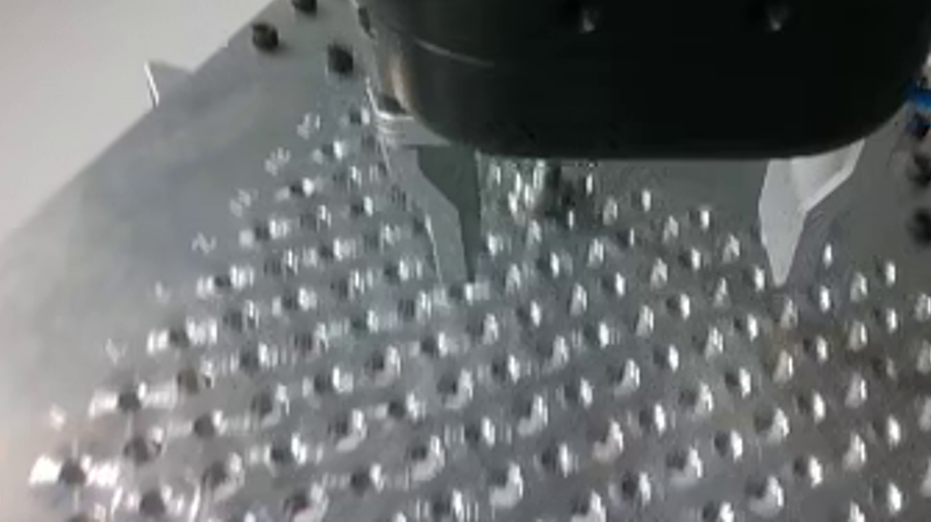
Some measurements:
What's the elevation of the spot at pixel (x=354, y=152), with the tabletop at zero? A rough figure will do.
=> about 0 cm
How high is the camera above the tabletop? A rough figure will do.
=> about 18 cm
